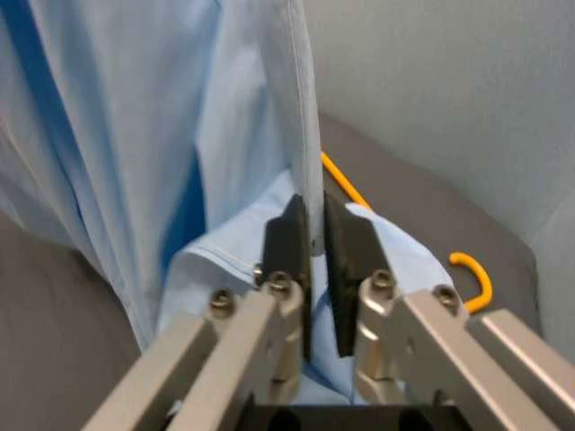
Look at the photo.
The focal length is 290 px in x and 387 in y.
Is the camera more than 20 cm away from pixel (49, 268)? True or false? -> true
